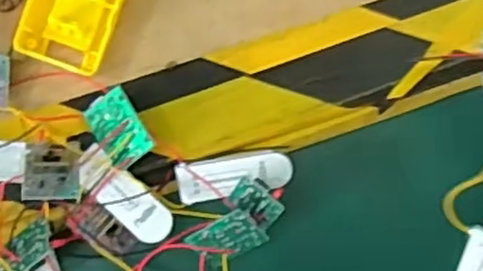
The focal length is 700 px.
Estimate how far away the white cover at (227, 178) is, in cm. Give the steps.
Edges: (177, 185), (292, 166)
True size ≈ 6.0 cm
Apparent size = √((292 - 177)² + (185 - 166)²) = 117 px
Distance = focal length × true size / apparent size = 700 × 6.0 / 117 = 35.9 cm
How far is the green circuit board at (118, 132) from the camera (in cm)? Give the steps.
Edges: (99, 96), (136, 162)
True size ≈ 3.7 cm
Apparent size = √((136 - 99)² + (162 - 96)²) = 76 px
Distance = focal length × true size / apparent size = 700 × 3.7 / 76 = 34.1 cm
